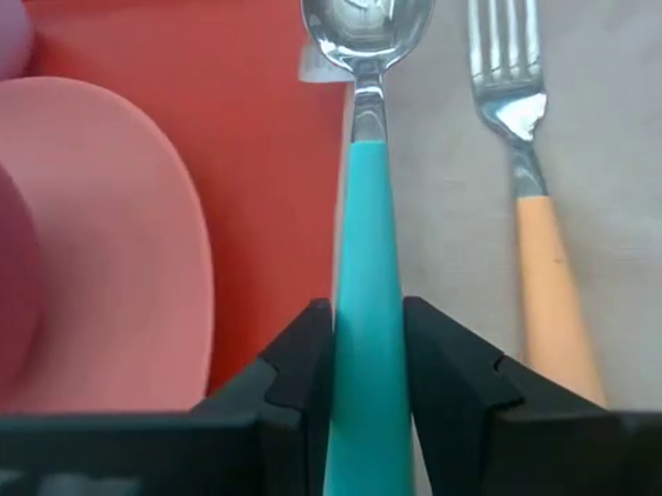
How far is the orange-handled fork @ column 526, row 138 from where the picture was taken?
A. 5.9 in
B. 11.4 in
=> A. 5.9 in
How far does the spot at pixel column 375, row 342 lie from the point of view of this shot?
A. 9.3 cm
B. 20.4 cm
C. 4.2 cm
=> A. 9.3 cm
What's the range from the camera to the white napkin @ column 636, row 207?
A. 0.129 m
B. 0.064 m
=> A. 0.129 m
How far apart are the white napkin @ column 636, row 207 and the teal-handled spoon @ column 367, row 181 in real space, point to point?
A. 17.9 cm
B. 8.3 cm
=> B. 8.3 cm
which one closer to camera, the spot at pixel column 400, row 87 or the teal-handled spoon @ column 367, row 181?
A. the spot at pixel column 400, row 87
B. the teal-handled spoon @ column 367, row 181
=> B. the teal-handled spoon @ column 367, row 181
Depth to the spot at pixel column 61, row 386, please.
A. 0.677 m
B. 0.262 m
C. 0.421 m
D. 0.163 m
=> D. 0.163 m
